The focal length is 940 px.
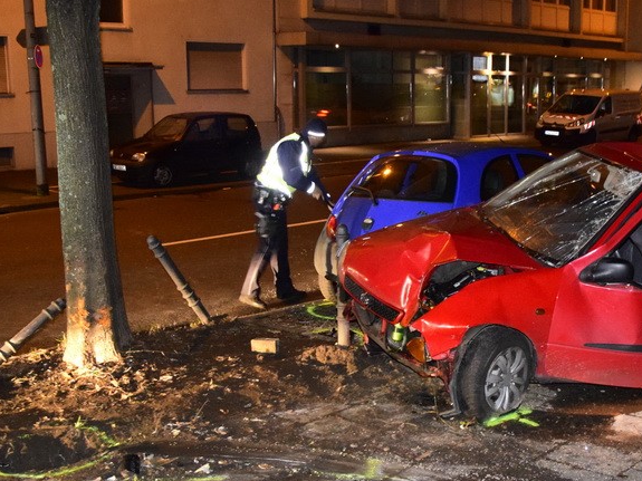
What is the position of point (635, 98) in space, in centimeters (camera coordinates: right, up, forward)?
(1215, 548, 3569)

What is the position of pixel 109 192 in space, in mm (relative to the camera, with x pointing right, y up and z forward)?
(-1701, 383, 7754)

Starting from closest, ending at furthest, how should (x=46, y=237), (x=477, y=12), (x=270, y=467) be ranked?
(x=270, y=467) → (x=46, y=237) → (x=477, y=12)

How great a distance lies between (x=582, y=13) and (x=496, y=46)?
888 centimetres

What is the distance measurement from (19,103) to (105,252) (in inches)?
716

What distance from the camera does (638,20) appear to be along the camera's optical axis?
47392 millimetres

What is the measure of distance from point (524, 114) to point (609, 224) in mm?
36226

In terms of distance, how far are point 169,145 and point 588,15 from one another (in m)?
29.7

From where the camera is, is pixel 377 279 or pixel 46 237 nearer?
pixel 377 279

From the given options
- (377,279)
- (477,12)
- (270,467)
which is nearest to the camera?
(270,467)

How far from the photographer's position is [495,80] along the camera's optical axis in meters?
39.5

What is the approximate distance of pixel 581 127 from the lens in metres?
32.1

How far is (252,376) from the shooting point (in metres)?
7.44

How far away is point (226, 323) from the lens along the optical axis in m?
8.98

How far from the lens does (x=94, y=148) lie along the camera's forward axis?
7.44 m

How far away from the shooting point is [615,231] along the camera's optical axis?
21.0ft

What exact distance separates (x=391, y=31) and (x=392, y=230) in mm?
28529

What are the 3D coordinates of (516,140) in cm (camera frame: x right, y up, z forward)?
(795, 409, 3784)

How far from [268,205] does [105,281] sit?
2502 millimetres

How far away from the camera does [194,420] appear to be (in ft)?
21.5

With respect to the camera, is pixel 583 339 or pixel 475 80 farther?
pixel 475 80

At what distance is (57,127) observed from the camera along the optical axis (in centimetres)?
751
